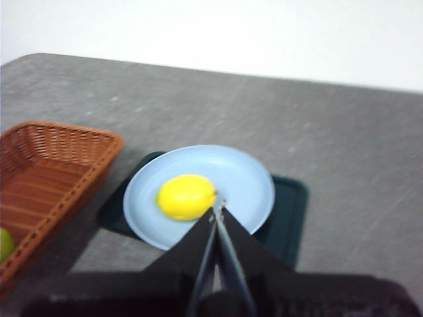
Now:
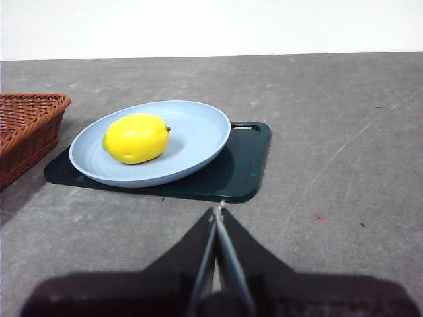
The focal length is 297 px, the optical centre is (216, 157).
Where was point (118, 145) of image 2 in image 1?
[171, 208]
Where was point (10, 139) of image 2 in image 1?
[74, 192]
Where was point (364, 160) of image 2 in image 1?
[396, 244]
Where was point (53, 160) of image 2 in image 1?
[105, 201]
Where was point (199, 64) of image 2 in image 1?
[237, 85]
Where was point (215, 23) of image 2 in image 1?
[257, 44]
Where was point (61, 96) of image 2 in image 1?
[114, 138]
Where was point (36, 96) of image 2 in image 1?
[89, 132]
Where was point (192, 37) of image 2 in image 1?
[232, 54]
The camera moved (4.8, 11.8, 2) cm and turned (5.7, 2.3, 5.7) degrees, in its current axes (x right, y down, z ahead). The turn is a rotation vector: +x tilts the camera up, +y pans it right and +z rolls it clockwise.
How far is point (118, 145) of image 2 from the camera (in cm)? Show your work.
Match in image 1: (171, 208)
Lens distortion: small
Corrected for the turn = (171, 208) rotated by (-5.7, -2.3, -5.7) degrees = (164, 244)
Parallax in y = 244 - 145 = 99 px
Pixels from centre = 244 - 157 = 87 px
Depth = (focal length × move down - pixels from centre × move ahead) / parallax = (297 × 11.8 - 87 × 2) / 99 = (3504.6 - 174) / 99 = 3330.6 / 99 = 33.6 cm
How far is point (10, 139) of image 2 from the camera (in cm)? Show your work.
Match in image 1: (74, 192)
Lens distortion: small
Corrected for the turn = (74, 192) rotated by (-5.7, -2.3, -5.7) degrees = (62, 239)
Parallax in y = 239 - 139 = 100 px
Pixels from centre = 239 - 157 = 82 px
Depth = (focal length × move down - pixels from centre × move ahead) / parallax = (297 × 11.8 - 82 × 2) / 100 = (3504.6 - 164) / 100 = 3340.6 / 100 = 33.4 cm
